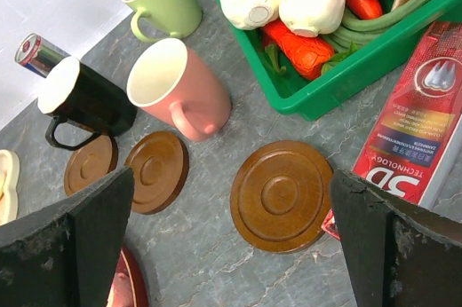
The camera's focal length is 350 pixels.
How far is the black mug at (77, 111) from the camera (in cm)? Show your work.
True size ~ 11.5 cm
Edge pixels: (42, 87), (114, 136)
Size in the image = sqrt((114 - 42)**2 + (136 - 87)**2) = 87 px
Depth = focal length * true size / size in the image = 350 * 11.5 / 87 = 46.3 cm
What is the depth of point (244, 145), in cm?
39.1
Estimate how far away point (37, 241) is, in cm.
7.8
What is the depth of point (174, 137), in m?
0.44
